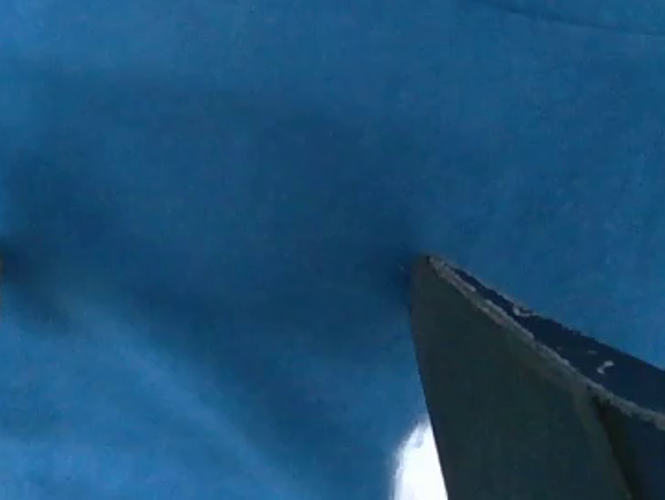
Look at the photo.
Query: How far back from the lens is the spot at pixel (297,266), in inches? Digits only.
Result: 6.0
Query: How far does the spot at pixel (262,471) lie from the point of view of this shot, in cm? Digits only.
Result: 17.9
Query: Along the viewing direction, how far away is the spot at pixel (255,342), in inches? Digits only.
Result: 6.3
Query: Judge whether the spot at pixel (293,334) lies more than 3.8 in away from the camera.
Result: yes
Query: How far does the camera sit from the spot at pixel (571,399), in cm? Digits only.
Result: 8.5
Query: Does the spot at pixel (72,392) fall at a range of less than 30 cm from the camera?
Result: yes
